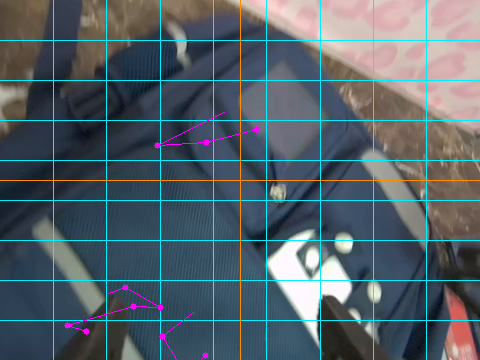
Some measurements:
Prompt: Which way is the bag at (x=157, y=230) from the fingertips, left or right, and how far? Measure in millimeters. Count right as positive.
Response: -37

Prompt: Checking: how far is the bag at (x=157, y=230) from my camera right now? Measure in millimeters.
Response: 182

